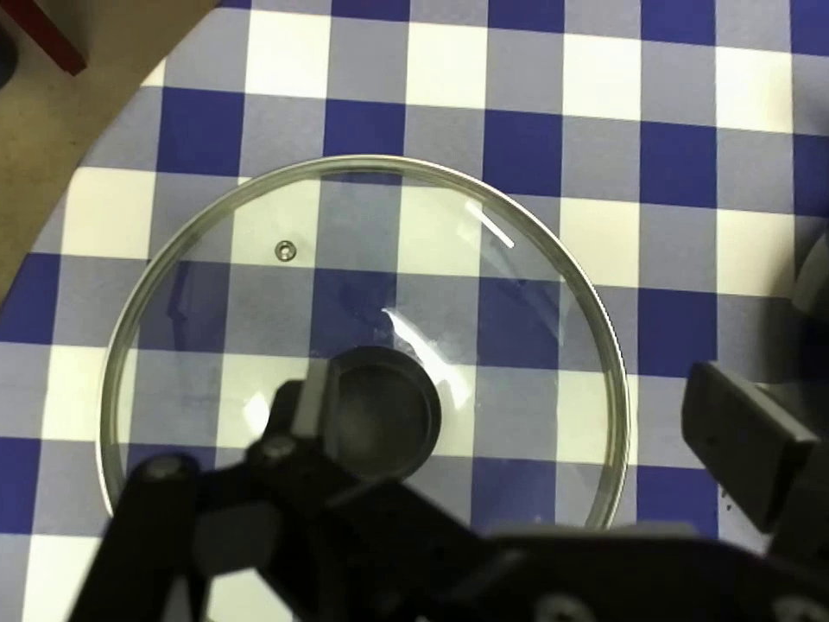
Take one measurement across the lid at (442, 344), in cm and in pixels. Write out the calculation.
Physical size ~ 23.8 cm
Edges: (119, 322), (620, 357)
Size in the image = sqrt((620 - 119)**2 + (357 - 322)**2) = 502 px
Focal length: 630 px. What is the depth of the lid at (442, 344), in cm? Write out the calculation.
Distance = focal length * physical size / size in the image = 630 * 23.8 / 502 = 29.9 cm
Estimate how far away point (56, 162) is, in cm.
102.4
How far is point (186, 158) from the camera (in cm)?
31.0
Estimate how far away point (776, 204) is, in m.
0.324
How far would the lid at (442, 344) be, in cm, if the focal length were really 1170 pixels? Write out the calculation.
Distance = focal length * physical size / size in the image = 1170 * 23.8 / 502 = 55.5 cm
